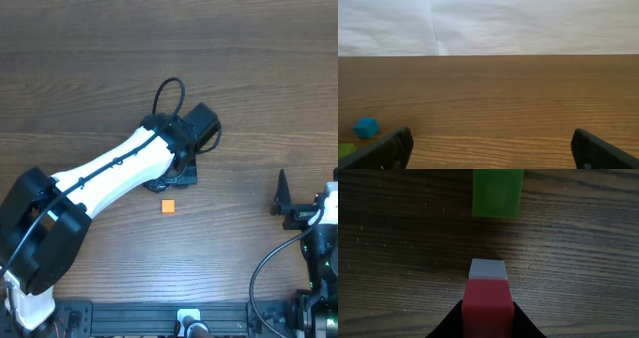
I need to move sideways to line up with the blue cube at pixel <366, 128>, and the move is 23.3 centimetres to the left.
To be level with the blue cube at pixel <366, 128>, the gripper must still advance 15.7 centimetres.
